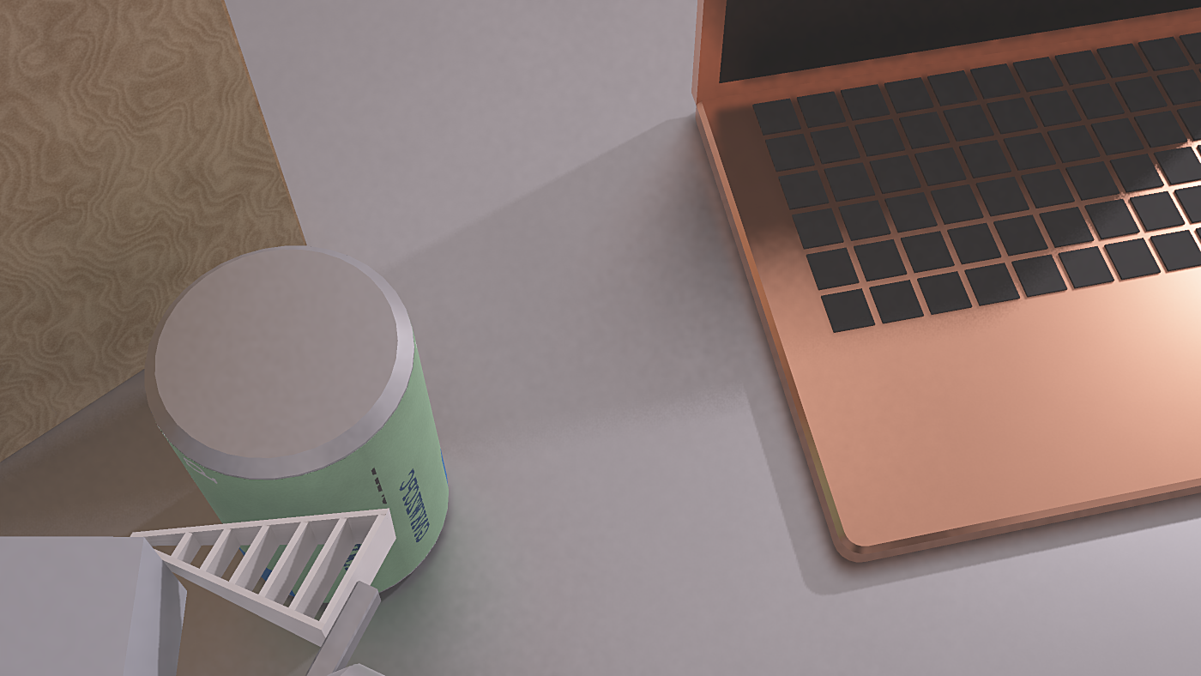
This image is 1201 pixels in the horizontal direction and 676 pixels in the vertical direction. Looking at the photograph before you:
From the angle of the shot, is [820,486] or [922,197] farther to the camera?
[922,197]

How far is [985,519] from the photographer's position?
42.6 centimetres

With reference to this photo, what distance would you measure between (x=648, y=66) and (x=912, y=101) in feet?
0.37

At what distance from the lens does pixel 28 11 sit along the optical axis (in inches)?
12.97

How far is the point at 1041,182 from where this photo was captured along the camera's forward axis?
0.50m

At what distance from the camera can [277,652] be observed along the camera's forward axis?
0.41m

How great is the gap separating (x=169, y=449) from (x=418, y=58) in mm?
201

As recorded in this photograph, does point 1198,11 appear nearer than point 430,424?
No

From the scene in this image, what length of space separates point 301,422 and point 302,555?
1.48 inches

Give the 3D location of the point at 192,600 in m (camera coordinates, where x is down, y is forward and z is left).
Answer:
(0.088, 0.422, 0.137)

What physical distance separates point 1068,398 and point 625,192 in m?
0.19

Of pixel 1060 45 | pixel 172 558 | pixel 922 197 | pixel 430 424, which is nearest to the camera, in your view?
pixel 172 558

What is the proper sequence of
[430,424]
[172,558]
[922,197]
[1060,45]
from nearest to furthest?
1. [172,558]
2. [430,424]
3. [922,197]
4. [1060,45]

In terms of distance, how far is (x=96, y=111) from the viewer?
367 mm

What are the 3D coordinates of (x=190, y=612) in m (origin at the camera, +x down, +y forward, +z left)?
(0.092, 0.419, 0.137)

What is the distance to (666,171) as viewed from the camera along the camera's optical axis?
515mm

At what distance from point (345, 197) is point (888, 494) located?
0.24 meters

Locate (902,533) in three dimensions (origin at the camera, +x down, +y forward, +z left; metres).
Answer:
(0.066, 0.424, -0.102)

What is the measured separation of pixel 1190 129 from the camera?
1.680 ft

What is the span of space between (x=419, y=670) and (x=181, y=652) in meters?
0.08

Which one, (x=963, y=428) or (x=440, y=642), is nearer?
(x=440, y=642)

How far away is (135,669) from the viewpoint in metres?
0.28

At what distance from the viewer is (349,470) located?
13.39 inches
